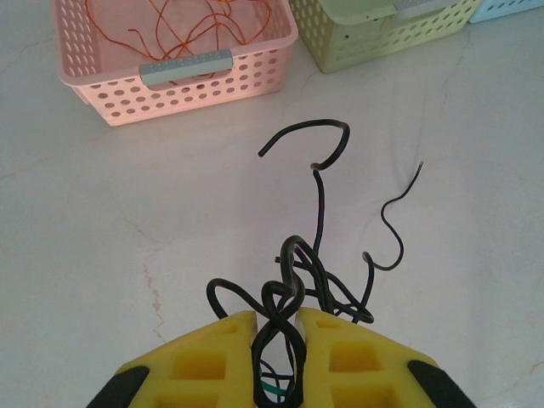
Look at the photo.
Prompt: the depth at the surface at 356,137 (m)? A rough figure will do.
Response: 0.36 m

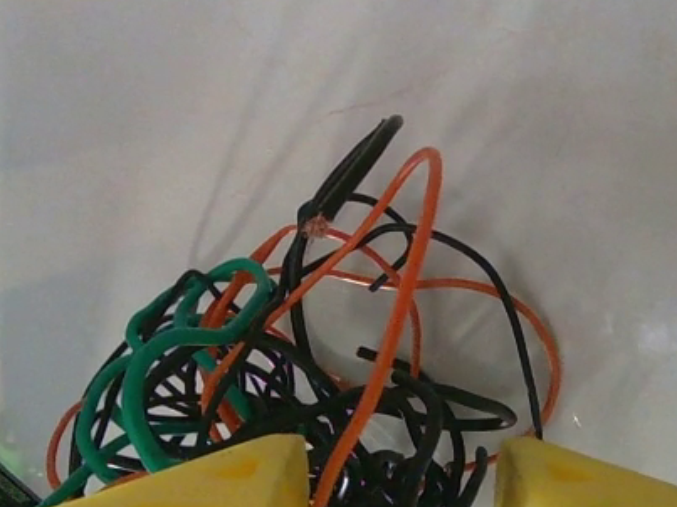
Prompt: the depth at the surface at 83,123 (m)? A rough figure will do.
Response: 0.23 m

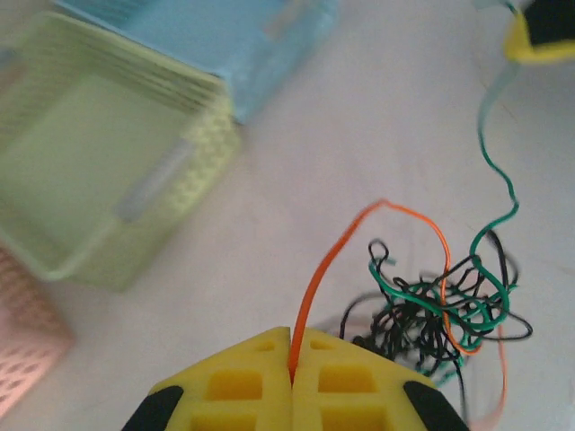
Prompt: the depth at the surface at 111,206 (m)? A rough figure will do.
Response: 0.37 m

